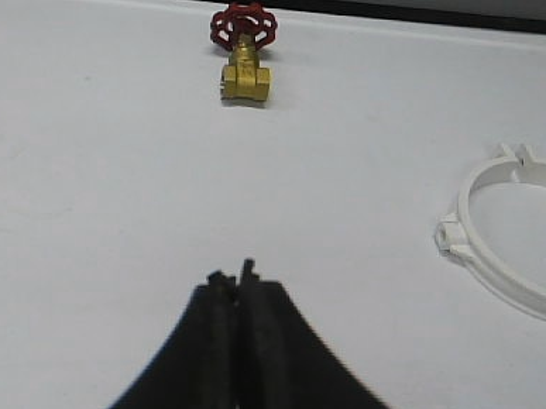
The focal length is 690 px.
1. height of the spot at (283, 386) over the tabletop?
25.2 cm
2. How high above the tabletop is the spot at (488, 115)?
0.0 cm
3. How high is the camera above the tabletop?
33.2 cm
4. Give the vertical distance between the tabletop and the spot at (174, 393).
25.1 cm
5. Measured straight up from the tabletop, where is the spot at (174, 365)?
24.4 cm
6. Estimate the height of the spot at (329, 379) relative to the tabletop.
25.2 cm
